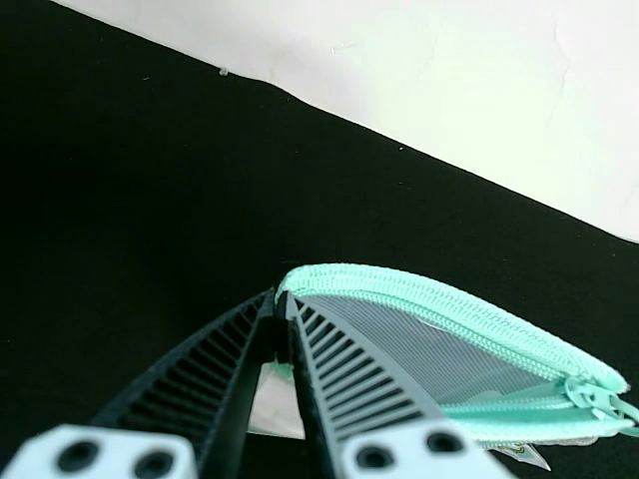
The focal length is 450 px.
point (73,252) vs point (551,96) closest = point (73,252)
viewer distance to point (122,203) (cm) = 22.7
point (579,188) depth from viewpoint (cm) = 25.9
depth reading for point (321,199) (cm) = 24.0
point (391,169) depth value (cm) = 24.7
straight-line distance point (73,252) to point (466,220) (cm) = 20.4
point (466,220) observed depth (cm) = 24.9
